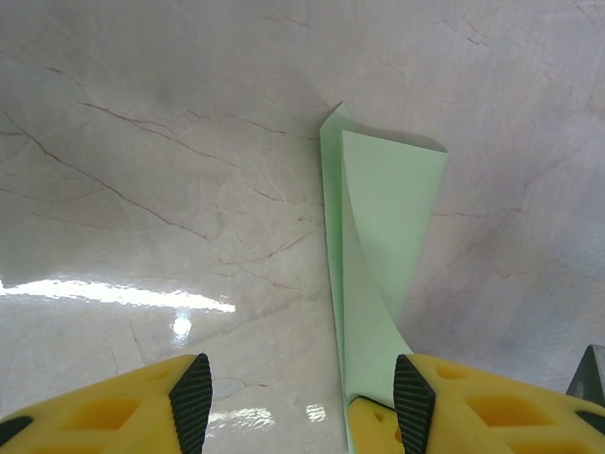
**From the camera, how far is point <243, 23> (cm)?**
11.3 cm

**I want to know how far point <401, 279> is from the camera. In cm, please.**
20.5 cm

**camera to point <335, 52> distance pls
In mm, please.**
134 mm

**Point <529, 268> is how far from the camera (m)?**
0.296 m

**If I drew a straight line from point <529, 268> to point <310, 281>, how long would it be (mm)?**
214 mm

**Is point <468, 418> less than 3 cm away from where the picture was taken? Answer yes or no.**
No

